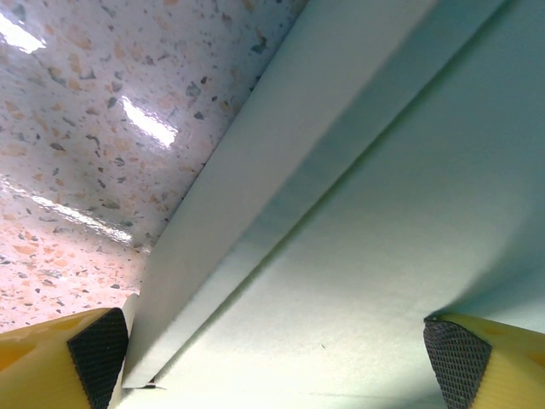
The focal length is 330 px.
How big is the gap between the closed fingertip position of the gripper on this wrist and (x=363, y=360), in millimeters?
38

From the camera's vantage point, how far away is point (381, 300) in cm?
8.0

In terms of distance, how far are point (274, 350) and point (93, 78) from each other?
0.079m

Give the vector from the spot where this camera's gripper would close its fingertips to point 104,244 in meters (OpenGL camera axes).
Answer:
(-0.053, 0.022, -0.009)

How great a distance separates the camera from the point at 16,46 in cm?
6.3

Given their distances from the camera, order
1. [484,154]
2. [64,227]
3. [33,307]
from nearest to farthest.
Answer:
1. [484,154]
2. [64,227]
3. [33,307]

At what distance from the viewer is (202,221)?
7.5 cm

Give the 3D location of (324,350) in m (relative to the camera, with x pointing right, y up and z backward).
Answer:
(0.015, -0.043, -0.097)

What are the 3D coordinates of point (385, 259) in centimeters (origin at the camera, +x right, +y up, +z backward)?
(2.3, -1.1, -6.8)

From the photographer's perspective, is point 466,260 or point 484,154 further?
point 466,260

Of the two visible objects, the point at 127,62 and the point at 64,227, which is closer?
the point at 127,62

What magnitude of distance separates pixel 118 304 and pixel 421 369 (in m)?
0.119

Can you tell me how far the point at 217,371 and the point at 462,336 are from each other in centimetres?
6.4

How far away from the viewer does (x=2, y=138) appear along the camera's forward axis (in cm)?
7.5

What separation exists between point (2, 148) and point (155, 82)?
0.040m

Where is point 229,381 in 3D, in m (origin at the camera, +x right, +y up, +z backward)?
(-0.013, -0.054, -0.100)

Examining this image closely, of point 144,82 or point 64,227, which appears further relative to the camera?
point 64,227

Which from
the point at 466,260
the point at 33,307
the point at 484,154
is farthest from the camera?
the point at 33,307

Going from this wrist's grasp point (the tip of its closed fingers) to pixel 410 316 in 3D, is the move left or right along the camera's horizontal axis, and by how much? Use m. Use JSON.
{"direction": "right", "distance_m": 0.036}

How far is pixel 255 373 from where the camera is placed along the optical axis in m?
0.100

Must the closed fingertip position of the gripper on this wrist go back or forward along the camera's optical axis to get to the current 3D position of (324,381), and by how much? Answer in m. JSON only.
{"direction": "forward", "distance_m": 0.026}

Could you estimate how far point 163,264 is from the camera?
90 mm

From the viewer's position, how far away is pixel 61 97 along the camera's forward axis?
7.1 centimetres

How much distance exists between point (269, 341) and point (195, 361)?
0.020 meters

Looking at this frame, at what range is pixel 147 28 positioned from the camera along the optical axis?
64mm

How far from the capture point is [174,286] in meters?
0.076

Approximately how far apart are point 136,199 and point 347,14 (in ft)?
0.231
